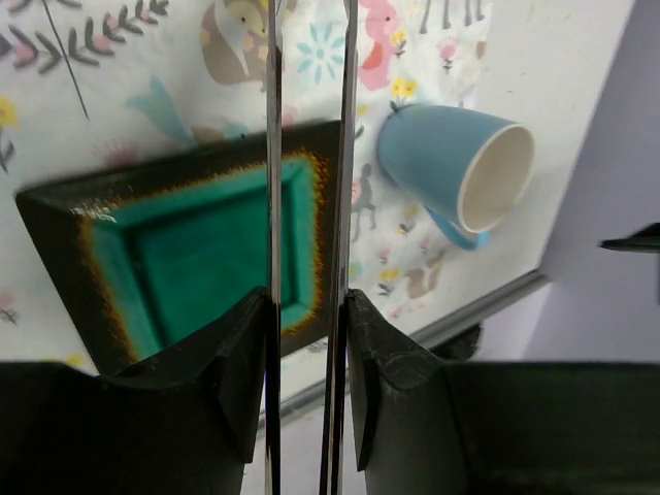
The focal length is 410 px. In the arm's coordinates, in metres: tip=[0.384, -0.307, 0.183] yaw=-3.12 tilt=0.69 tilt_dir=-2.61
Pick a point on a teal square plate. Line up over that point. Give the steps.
Teal square plate: at (45, 238)
Spot straight below the gripper: (307, 297)
Offset right in the picture ≈ -0.077 m
Offset up in the picture ≈ -0.017 m (as if seen from straight overhead; perspective puts the point's pixel above the landing spot)
Picture right, in the arm's axes = (cos(yaw), sin(yaw)) = (cos(-3.12), sin(-3.12)) = (-1.000, -0.022)
Picture up, in the arm's axes = (-sin(yaw), cos(yaw)) = (0.022, -1.000)
Move = offset right * picture right + offset up * picture up = -0.077 * (-1.000, -0.022) + (-0.017) * (0.022, -1.000) = (0.077, 0.019) m
Target = tip + move = (0.384, -0.307) + (0.077, 0.019) = (0.461, -0.288) m
Distance to move = sqrt(0.077^2 + 0.019^2) = 0.079 m
Lined up already (within 0.02 m)? 0.079 >= 0.02, so no
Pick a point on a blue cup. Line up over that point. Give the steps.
Blue cup: at (454, 165)
Spot straight below the gripper: (307, 297)
Offset right in the picture ≈ 0.162 m
Offset up in the picture ≈ -0.003 m
Picture right, in the arm's axes = (cos(yaw), sin(yaw)) = (cos(-3.12), sin(-3.12)) = (-1.000, -0.022)
Picture up, in the arm's axes = (-sin(yaw), cos(yaw)) = (0.022, -1.000)
Move = offset right * picture right + offset up * picture up = 0.162 * (-1.000, -0.022) + (-0.003) * (0.022, -1.000) = (-0.162, -0.001) m
Target = tip + move = (0.384, -0.307) + (-0.162, -0.001) = (0.222, -0.308) m
Distance to move = sqrt((-0.162)^2 + (-0.001)^2) = 0.162 m
Lined up already (within 0.02 m)? 0.162 >= 0.02, so no
